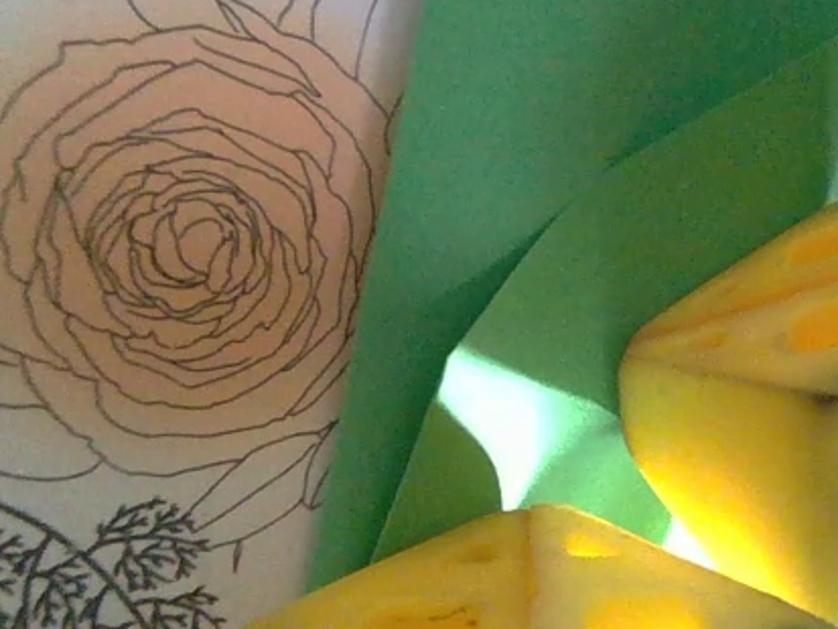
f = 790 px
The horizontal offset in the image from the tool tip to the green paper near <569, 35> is 0.4 centimeters right.
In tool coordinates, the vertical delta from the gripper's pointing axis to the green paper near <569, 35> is 5.6 centimeters up.
